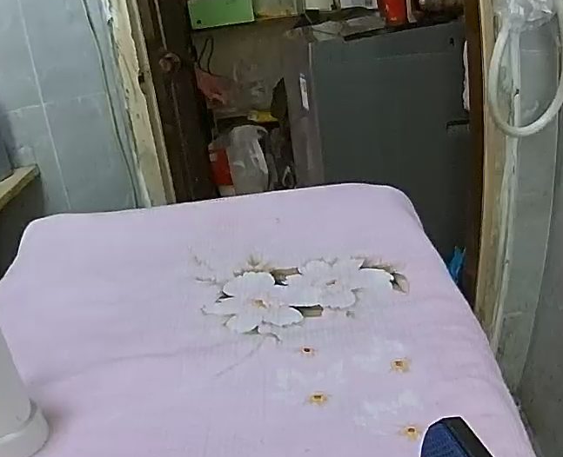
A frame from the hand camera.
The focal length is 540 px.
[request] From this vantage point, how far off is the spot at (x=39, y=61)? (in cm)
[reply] Estimated at 91.3 cm.
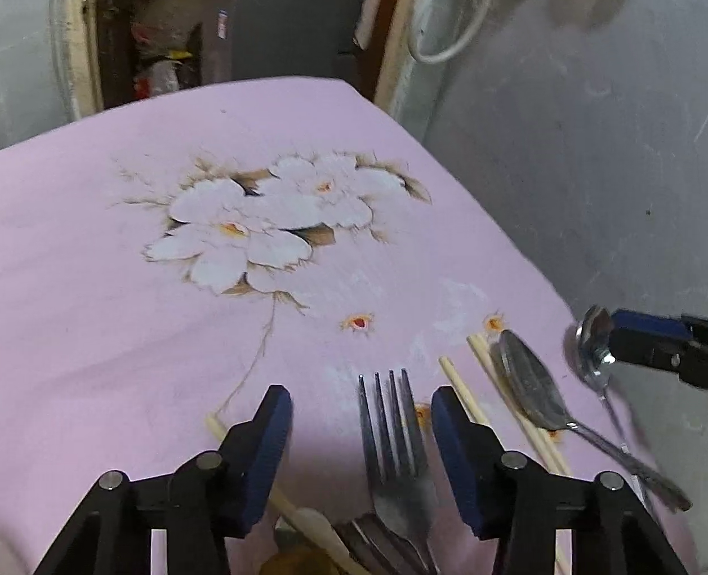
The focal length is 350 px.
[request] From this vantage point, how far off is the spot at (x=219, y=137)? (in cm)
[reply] Estimated at 25.5 cm.
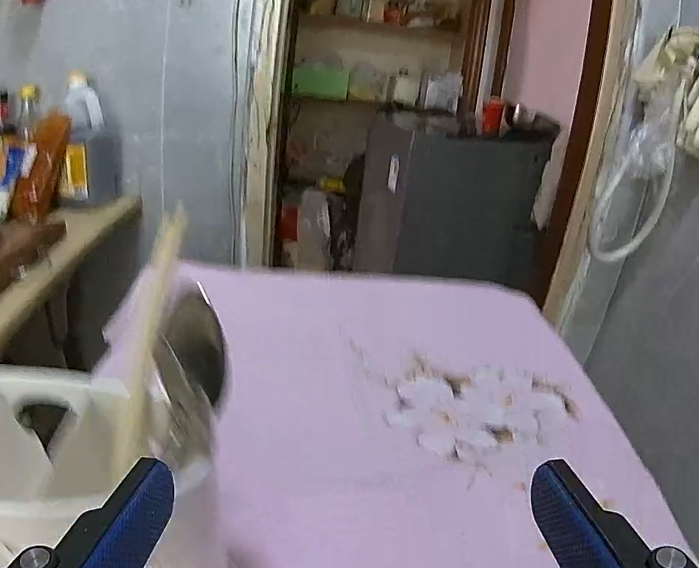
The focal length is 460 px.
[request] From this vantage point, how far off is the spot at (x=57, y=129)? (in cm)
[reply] Estimated at 64.0 cm.
